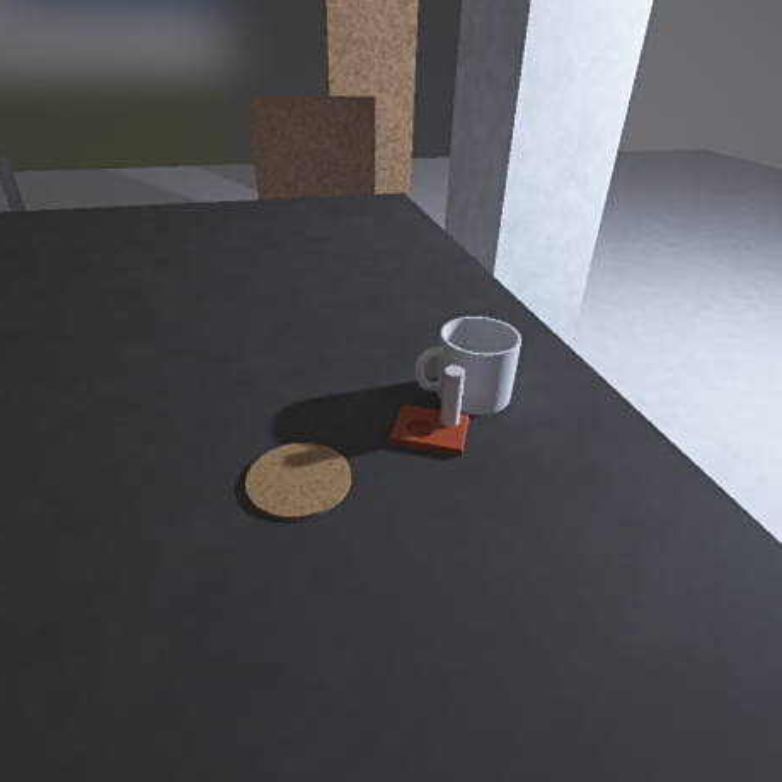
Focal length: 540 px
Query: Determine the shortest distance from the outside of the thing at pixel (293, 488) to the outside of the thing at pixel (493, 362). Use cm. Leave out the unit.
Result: 12
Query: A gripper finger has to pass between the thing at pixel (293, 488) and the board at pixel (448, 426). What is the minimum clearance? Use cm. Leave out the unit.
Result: 5
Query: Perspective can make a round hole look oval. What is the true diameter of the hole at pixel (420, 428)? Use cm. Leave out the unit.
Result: 3
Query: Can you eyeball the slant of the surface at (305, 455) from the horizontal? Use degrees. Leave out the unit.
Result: 0
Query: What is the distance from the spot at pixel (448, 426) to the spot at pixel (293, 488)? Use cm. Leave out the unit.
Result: 17
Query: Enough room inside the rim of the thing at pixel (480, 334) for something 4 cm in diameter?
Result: Yes.
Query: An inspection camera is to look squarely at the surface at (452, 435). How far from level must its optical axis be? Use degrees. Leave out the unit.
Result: 89
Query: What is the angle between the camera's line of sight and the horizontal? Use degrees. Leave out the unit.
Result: 35
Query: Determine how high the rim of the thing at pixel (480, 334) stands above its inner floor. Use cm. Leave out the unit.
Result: 7
